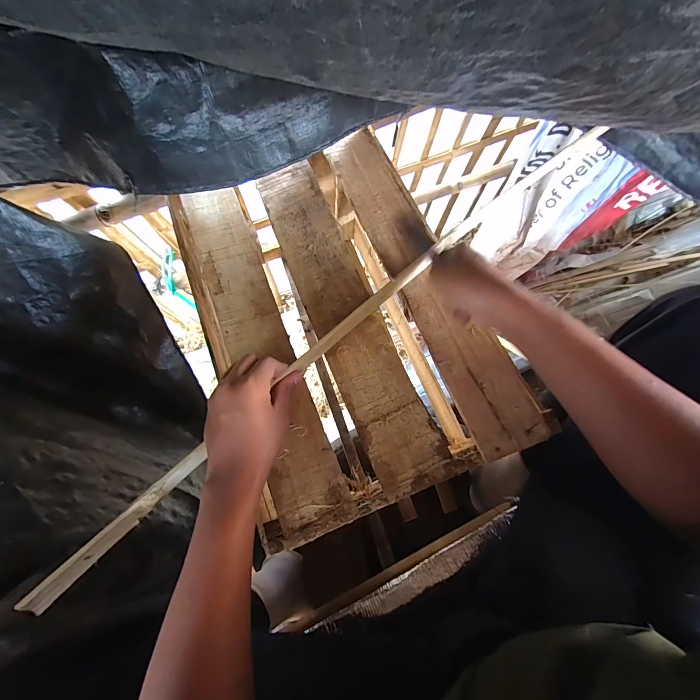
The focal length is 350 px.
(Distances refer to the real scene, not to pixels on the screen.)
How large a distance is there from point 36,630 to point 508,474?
674 millimetres

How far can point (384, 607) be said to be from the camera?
49.3 cm

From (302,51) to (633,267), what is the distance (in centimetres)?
134.1

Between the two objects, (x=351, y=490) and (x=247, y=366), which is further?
(x=351, y=490)

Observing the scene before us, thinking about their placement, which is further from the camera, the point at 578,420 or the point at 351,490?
the point at 351,490

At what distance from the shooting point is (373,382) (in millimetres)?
425

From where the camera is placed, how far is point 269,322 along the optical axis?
446mm

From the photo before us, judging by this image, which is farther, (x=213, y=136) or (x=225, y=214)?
(x=225, y=214)

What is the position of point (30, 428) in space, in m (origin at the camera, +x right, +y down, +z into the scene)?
(-0.420, 0.103, 0.463)

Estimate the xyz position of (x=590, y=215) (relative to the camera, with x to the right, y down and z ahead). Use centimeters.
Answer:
(58.4, -32.7, 85.7)

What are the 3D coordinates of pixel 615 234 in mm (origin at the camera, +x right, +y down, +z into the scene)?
(1004, -437, 1337)

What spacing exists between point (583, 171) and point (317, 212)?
2.028 feet

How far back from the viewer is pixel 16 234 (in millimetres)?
489

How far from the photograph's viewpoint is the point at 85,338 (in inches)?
23.01

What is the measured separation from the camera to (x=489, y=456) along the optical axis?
0.386 m

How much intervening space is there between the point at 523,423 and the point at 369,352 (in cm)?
19.5

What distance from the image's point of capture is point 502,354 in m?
0.430

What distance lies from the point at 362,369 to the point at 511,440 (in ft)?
0.606

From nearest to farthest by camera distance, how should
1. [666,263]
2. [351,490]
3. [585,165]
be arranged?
[351,490] < [585,165] < [666,263]

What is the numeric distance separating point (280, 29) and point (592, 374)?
0.360 metres

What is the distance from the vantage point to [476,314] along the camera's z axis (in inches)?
14.44

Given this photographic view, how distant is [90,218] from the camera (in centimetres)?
62.2

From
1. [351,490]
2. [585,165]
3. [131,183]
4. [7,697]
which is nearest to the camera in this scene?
[7,697]
